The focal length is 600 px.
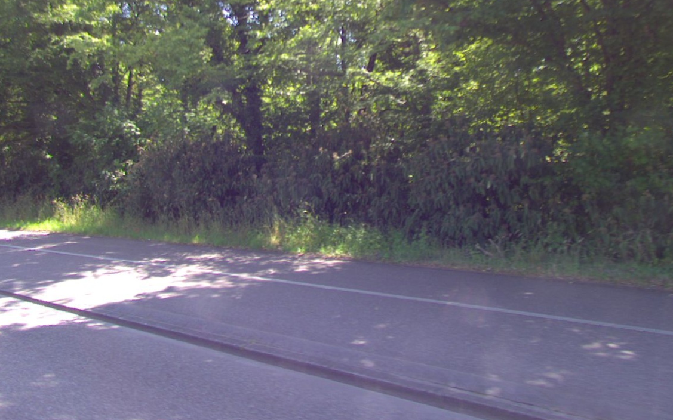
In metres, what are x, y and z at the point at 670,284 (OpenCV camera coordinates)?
(3.90, 0.84, 7.61)

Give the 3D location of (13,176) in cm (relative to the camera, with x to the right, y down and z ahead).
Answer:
(-1309, -128, 2282)

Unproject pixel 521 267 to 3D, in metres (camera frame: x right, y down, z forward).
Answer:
(2.55, 0.77, 8.78)

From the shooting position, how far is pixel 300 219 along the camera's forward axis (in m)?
14.0

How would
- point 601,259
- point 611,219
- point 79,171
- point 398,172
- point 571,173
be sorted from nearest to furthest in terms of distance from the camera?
point 601,259 → point 611,219 → point 571,173 → point 398,172 → point 79,171

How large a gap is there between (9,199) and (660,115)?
72.3 feet

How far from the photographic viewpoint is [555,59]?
1042cm

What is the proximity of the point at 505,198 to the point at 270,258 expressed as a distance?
4.27 m

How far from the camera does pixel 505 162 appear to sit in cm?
1050

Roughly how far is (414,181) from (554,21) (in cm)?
445

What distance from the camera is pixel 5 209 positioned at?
74.4 ft

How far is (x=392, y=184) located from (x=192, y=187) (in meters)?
5.24

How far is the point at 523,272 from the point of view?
8527 millimetres

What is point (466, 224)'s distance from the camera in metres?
10.9

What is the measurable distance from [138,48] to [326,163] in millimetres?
4741

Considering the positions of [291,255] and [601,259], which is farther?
[291,255]

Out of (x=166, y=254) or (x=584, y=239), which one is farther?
(x=166, y=254)

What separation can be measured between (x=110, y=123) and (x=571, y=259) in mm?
14475

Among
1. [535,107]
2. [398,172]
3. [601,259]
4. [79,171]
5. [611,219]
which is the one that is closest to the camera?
[601,259]

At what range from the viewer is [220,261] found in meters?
10.1

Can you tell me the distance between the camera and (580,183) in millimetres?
11640

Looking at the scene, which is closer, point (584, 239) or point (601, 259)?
point (601, 259)

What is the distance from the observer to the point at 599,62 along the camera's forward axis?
1220 centimetres
